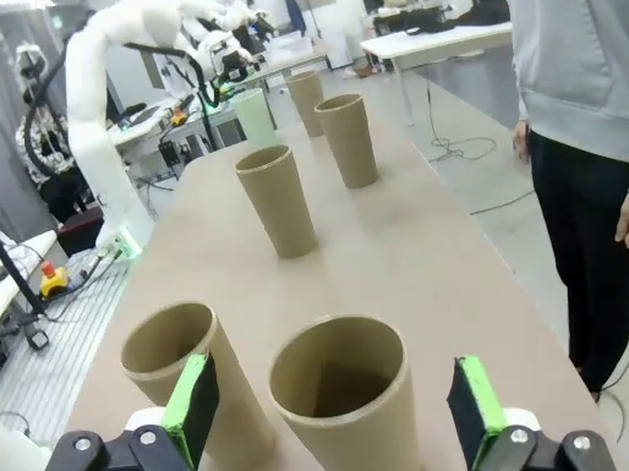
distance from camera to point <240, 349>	21 in
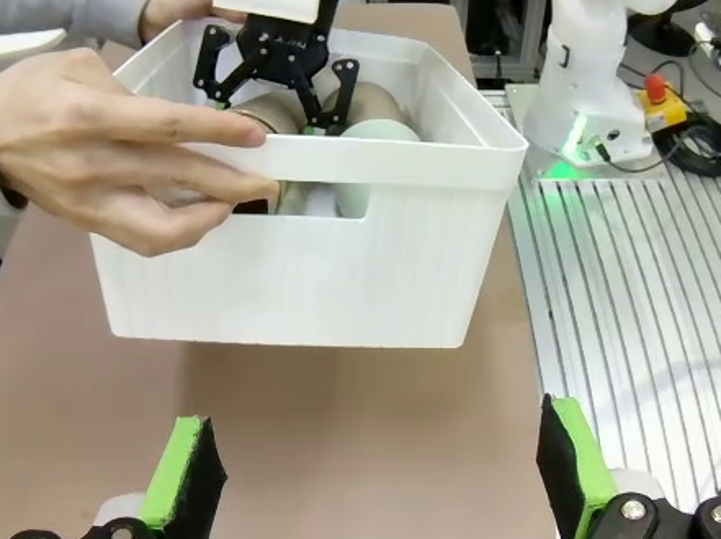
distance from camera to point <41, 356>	22 in
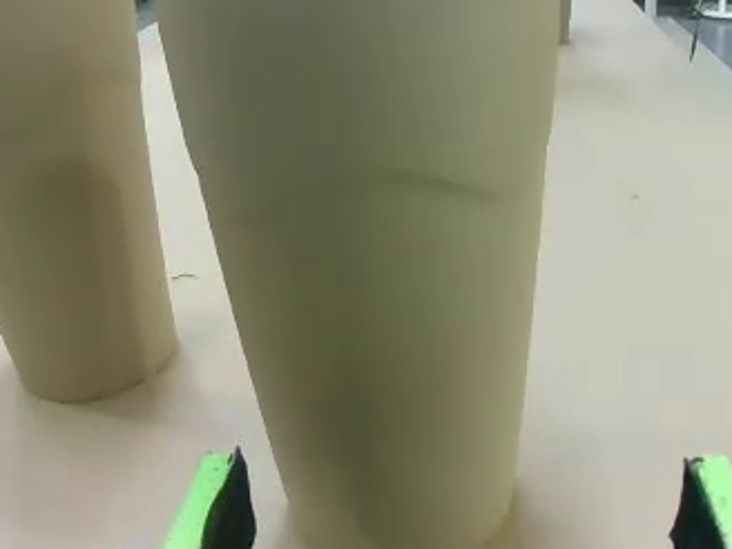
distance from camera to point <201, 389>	12 in
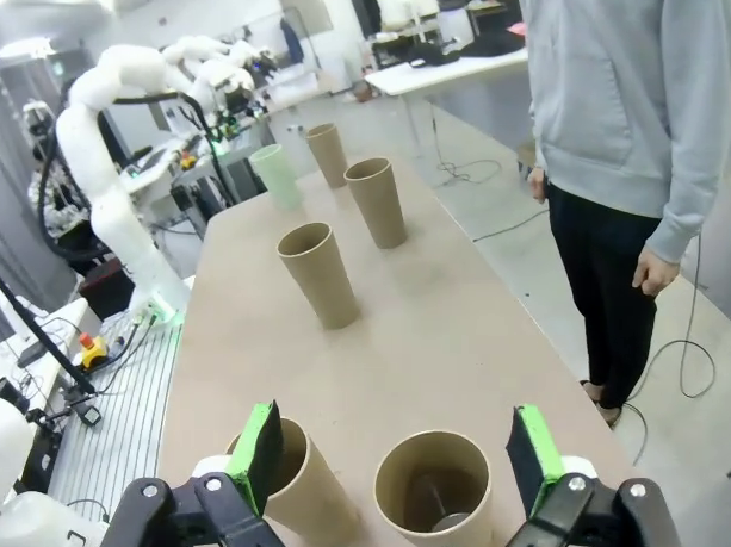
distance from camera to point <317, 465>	13 in
